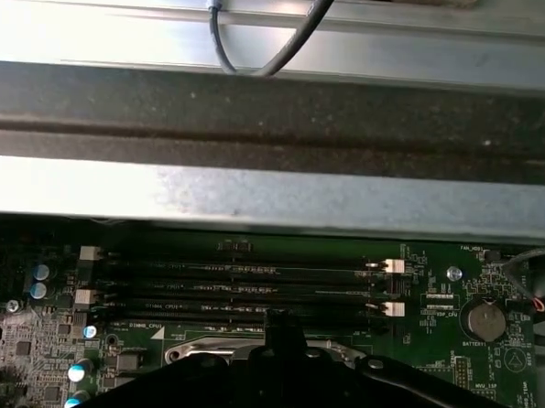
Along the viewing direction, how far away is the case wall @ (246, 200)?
About 4.5 centimetres.
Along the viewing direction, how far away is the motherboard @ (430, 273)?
About 20.0 centimetres.
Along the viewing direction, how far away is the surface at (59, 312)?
About 18.2 centimetres.
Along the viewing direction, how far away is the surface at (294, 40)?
About 20.5 centimetres.
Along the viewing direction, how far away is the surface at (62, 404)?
About 17.4 centimetres.
